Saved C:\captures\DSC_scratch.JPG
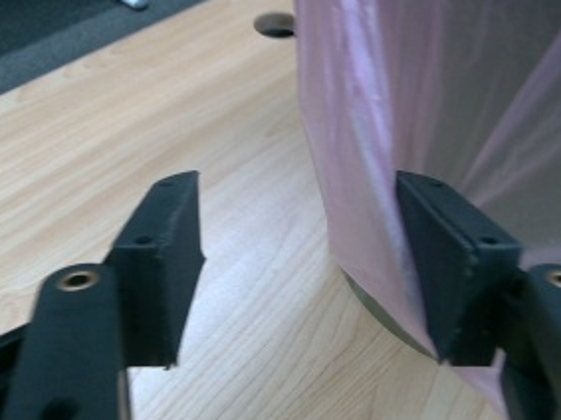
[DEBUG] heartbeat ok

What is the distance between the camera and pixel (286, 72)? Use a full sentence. The depth at pixel (286, 72) is 363 mm.
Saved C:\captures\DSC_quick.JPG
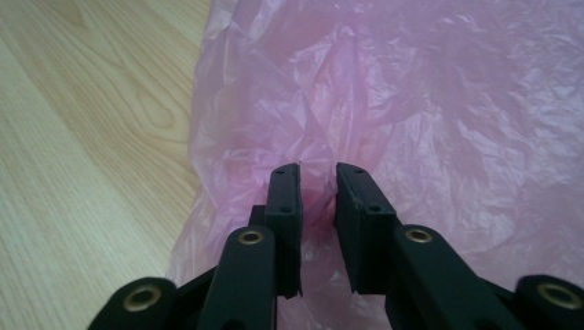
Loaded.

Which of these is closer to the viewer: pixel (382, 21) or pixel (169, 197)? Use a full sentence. The nearer to the camera, of pixel (382, 21) and pixel (169, 197), is pixel (169, 197).
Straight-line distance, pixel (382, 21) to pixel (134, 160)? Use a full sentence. A string stretched from pixel (382, 21) to pixel (134, 160) would measure 148 mm.
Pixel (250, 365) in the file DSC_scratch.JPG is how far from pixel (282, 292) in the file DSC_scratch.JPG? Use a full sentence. The vector from pixel (282, 292) in the file DSC_scratch.JPG to pixel (250, 365) in the file DSC_scratch.JPG has a length of 43 mm.
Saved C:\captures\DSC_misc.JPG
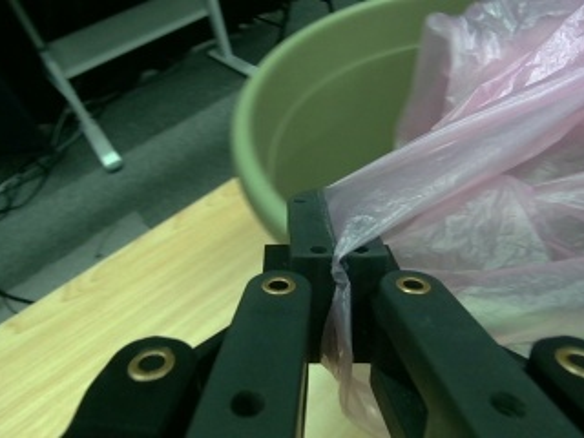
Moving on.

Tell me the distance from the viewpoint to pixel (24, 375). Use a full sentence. Pixel (24, 375) appears at a camera distance of 321 mm.
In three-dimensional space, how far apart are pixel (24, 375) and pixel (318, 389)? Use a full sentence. A straight line from pixel (24, 375) to pixel (318, 389) would be 241 mm long.
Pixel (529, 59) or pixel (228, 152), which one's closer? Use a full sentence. Of pixel (228, 152) and pixel (529, 59), the one in front from the camera's view is pixel (529, 59).
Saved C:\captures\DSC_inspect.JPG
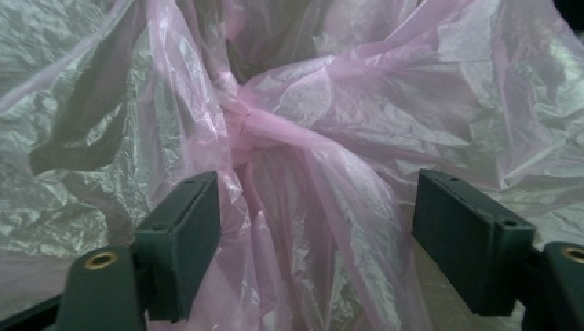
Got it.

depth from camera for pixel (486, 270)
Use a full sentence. The camera's distance to pixel (486, 270) comes out to 73 mm.
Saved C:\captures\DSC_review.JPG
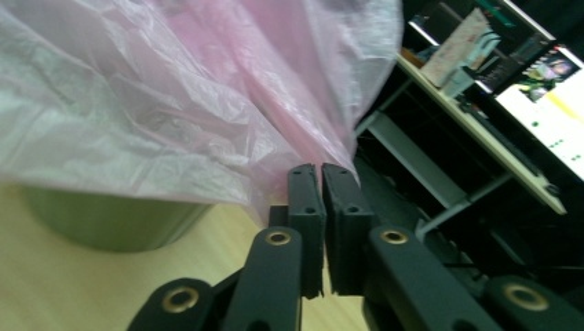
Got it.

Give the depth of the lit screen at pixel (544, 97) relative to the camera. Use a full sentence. The distance between the lens and the lit screen at pixel (544, 97) is 1509 mm.
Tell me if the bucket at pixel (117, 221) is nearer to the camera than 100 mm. No.
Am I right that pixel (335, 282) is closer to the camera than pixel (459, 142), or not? Yes.
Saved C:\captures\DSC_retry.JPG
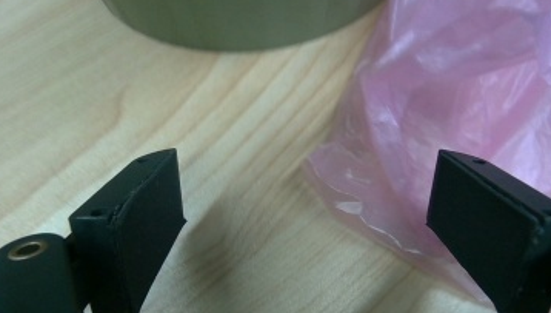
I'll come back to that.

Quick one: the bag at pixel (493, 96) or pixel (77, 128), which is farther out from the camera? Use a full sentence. In terms of distance to the camera, between pixel (77, 128) and the bag at pixel (493, 96) the larger belongs to pixel (77, 128).
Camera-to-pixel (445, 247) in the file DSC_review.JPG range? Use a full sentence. Pixel (445, 247) in the file DSC_review.JPG sits 1975 mm from the camera.
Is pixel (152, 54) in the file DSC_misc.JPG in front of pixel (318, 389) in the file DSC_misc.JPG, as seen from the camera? No.
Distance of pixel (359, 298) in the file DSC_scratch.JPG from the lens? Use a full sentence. Measured from the camera, pixel (359, 298) in the file DSC_scratch.JPG is 238 mm away.
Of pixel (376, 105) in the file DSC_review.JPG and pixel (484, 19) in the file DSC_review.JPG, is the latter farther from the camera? No.
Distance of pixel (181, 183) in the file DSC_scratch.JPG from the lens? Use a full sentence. In camera coordinates, pixel (181, 183) in the file DSC_scratch.JPG has a depth of 99 mm.
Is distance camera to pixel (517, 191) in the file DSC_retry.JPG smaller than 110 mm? Yes.
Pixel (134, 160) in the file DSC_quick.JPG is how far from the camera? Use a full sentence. The range from the camera to pixel (134, 160) in the file DSC_quick.JPG is 127 mm.
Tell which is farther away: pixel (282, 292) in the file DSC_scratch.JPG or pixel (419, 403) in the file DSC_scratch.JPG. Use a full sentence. Of pixel (282, 292) in the file DSC_scratch.JPG and pixel (419, 403) in the file DSC_scratch.JPG, the one farther from the camera is pixel (282, 292) in the file DSC_scratch.JPG.
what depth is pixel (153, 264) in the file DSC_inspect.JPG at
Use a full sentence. The camera is separated from pixel (153, 264) in the file DSC_inspect.JPG by 70 mm.
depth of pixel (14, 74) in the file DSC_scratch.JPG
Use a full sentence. Measured from the camera, pixel (14, 74) in the file DSC_scratch.JPG is 1376 mm away.
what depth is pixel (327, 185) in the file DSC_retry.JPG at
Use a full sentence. Looking through the camera, pixel (327, 185) in the file DSC_retry.JPG is about 108 mm away.
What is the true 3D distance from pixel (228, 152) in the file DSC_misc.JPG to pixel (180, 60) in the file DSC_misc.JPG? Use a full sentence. The actual distance between pixel (228, 152) in the file DSC_misc.JPG and pixel (180, 60) in the file DSC_misc.JPG is close to 886 mm.
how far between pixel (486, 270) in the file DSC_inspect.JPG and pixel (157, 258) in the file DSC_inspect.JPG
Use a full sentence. In the real scene, pixel (486, 270) in the file DSC_inspect.JPG and pixel (157, 258) in the file DSC_inspect.JPG are separated by 79 mm, point to point.
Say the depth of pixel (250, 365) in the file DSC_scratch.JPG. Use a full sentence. Along the camera's viewing axis, pixel (250, 365) in the file DSC_scratch.JPG is 213 mm out.
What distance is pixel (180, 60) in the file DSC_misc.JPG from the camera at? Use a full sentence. The distance between the lens and pixel (180, 60) in the file DSC_misc.JPG is 2110 mm.
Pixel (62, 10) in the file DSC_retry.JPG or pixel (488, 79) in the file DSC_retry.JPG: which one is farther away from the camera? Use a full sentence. Measured from the camera, the farther of pixel (62, 10) in the file DSC_retry.JPG and pixel (488, 79) in the file DSC_retry.JPG is pixel (62, 10) in the file DSC_retry.JPG.
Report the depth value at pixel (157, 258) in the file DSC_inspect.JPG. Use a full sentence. The distance from the camera to pixel (157, 258) in the file DSC_inspect.JPG is 70 mm.
